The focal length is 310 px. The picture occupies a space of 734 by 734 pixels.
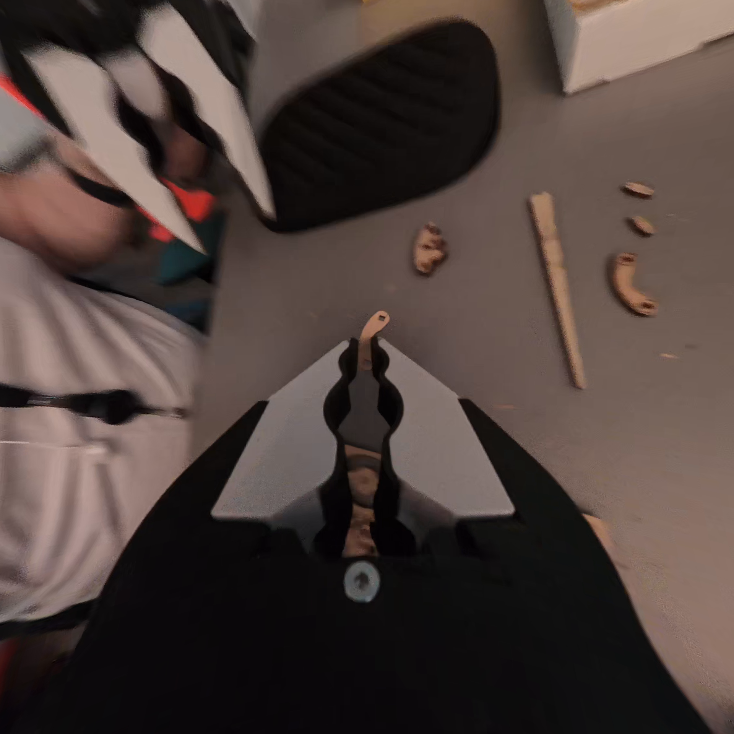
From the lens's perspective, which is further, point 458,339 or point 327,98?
point 327,98

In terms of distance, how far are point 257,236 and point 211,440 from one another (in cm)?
16.2

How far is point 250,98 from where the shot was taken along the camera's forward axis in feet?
0.99

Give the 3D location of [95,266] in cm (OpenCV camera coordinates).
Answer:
(-33.1, -12.2, 37.6)

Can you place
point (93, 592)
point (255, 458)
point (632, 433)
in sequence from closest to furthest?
point (255, 458)
point (632, 433)
point (93, 592)

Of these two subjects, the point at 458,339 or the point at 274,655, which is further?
the point at 458,339

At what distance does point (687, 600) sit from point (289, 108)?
35.6 cm

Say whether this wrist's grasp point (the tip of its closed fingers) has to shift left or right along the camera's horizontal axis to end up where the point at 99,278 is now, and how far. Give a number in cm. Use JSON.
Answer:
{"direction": "left", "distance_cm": 71.0}

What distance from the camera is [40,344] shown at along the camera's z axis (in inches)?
10.06

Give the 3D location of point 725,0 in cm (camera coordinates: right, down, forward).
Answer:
(15.8, -16.1, 13.6)

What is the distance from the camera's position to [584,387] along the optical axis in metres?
0.14

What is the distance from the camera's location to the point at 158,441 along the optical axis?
0.984ft

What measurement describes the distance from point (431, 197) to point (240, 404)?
0.606 ft

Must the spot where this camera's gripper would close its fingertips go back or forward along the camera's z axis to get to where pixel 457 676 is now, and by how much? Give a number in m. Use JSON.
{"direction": "back", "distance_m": 0.112}

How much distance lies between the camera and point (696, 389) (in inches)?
4.75

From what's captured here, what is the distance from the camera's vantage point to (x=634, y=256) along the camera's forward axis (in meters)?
0.14

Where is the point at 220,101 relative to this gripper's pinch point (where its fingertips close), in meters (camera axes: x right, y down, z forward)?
(-0.071, -0.119, 0.000)

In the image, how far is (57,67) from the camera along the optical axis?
0.14 meters

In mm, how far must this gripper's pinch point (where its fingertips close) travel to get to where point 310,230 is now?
121

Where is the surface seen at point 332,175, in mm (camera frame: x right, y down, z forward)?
(-23, -127, 205)

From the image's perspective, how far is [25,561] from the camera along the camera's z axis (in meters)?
0.25

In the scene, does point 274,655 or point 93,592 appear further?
point 93,592

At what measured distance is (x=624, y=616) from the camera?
0.05 metres

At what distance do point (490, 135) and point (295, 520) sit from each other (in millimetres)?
220

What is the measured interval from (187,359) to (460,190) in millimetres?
325

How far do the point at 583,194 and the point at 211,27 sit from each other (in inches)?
8.05

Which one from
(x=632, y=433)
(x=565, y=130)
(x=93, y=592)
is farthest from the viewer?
(x=93, y=592)
